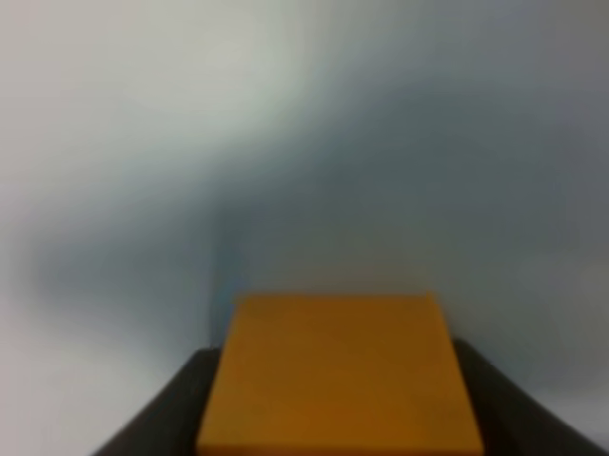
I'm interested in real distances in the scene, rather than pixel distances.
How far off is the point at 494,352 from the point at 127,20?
93 millimetres

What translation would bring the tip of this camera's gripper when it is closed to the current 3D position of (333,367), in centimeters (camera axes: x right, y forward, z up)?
(0.1, -2.2, 0.8)

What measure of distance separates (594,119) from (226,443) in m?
0.08

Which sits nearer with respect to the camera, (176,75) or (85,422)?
(176,75)

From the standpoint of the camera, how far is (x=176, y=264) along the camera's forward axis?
0.380 feet

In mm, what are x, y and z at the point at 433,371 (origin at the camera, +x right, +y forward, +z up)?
(22, 97, -24)

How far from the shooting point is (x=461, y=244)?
0.355ft

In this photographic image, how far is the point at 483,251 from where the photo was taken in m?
0.11

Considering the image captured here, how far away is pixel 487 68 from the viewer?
0.318ft

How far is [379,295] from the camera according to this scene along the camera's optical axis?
4.49 inches

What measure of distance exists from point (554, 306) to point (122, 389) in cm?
9.2

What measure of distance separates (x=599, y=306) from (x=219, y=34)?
0.09m

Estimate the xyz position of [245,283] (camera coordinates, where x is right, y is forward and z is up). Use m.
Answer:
(-0.011, 0.116, -0.011)

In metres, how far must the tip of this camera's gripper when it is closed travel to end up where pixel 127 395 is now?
0.04

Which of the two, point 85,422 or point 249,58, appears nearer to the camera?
point 249,58

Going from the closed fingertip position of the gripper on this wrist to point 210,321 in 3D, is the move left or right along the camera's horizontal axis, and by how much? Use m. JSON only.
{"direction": "left", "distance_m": 0.024}

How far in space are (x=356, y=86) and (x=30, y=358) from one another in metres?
0.09

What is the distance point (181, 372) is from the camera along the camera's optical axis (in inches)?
4.10

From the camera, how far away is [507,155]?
0.333ft

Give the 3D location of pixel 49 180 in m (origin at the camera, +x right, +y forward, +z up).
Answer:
(-0.049, 0.112, 0.010)

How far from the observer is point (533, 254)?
0.11 meters

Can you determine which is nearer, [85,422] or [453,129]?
[453,129]

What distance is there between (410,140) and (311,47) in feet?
0.08

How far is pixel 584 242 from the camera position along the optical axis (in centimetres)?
10.6
